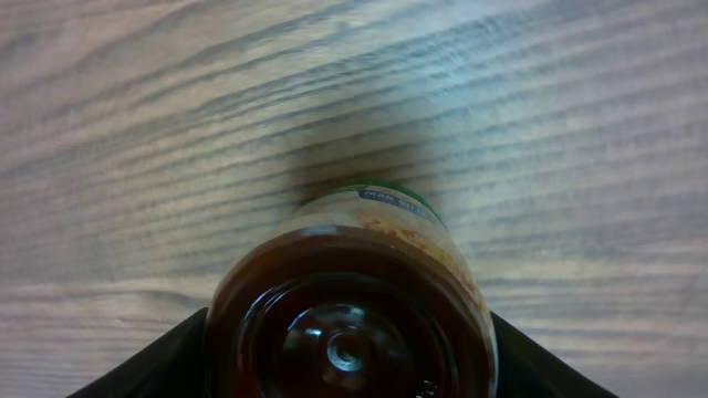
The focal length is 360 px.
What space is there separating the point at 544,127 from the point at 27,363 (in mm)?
275

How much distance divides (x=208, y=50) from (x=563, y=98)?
0.15m

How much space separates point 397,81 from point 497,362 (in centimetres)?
10.9

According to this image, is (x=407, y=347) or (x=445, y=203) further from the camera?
(x=445, y=203)

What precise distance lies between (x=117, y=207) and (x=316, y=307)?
0.14m

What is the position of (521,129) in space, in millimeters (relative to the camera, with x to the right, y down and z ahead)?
(68, -27, 143)

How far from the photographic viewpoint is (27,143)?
168 millimetres

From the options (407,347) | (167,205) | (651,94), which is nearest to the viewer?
(407,347)

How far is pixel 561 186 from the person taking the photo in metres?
0.14

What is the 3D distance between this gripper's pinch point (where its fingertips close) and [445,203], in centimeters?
7.6

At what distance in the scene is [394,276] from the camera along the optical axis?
7.0 centimetres

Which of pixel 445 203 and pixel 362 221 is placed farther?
pixel 445 203

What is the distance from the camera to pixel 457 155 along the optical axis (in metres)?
0.15

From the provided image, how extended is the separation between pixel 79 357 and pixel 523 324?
0.22 metres

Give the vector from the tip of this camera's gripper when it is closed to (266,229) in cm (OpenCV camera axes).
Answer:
(-3.8, -2.1, 6.6)

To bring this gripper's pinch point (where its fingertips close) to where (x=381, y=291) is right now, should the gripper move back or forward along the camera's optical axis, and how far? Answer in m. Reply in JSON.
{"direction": "back", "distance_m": 0.024}

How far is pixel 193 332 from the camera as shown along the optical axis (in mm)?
77

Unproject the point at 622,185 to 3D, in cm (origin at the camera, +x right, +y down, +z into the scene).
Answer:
(10.9, -0.5, 14.2)

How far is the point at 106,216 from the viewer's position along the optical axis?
0.17m

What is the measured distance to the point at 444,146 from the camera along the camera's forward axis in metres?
0.15

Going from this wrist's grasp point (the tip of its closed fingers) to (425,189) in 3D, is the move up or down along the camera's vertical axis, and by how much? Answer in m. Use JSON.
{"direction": "up", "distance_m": 0.038}

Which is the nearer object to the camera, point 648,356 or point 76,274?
point 648,356

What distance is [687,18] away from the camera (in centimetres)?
13.1

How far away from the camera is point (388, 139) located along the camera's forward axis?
0.491 feet

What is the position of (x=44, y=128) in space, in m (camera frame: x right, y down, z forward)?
(-0.142, -0.032, 0.166)

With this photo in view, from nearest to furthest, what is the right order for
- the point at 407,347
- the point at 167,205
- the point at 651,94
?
1. the point at 407,347
2. the point at 651,94
3. the point at 167,205
